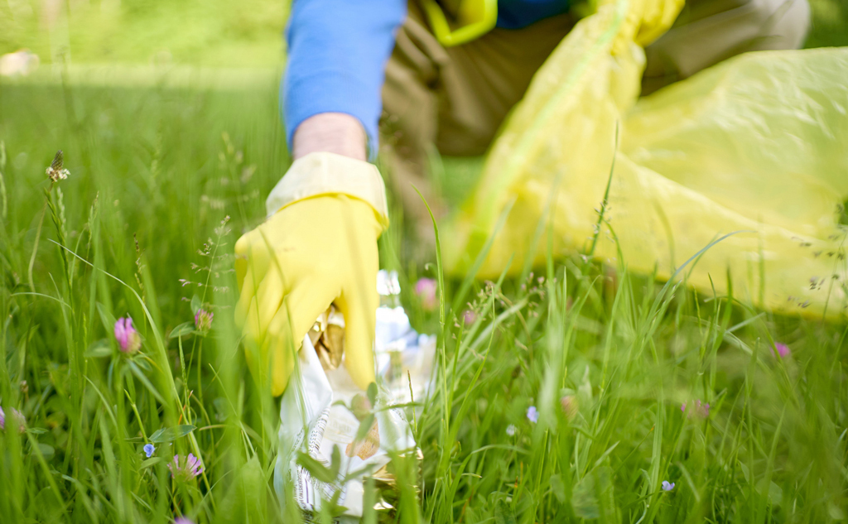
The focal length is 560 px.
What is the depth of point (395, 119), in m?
0.746
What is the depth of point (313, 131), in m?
0.579
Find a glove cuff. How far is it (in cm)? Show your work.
Location: (330, 182)
Endpoints: (277, 182), (384, 184)
Span in pixels = √((384 − 277)² + (184 − 182)²) = 107 px
Actual span ≈ 10.0 cm
Distance from the camera = focal length × actual span / span in pixels = 560 × 10.0 / 107 = 52.3 cm
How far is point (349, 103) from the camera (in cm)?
60.6
